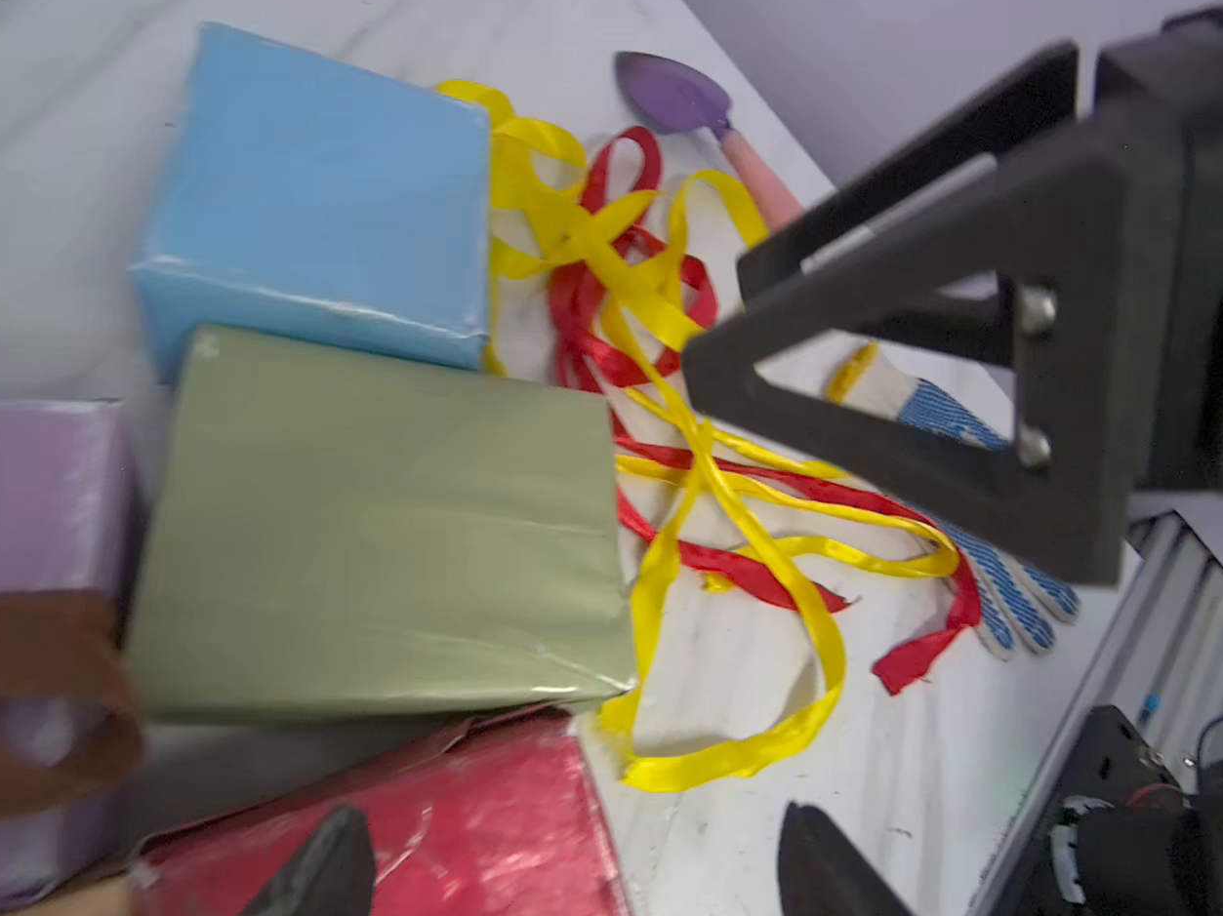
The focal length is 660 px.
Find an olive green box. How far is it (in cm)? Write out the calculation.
Pixel: (384, 562)
Opposite edges: (153, 520), (617, 545)
Size in the image = √((617 - 153)² + (545 - 520)²) = 465 px
Actual size ≈ 16.7 cm
Depth = focal length · actual size / size in the image = 660 · 16.7 / 465 = 23.7 cm
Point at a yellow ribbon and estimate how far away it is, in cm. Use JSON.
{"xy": [573, 237], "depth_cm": 40.1}
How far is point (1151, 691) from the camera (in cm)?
45.4
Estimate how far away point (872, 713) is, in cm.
36.8
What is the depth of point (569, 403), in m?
0.297
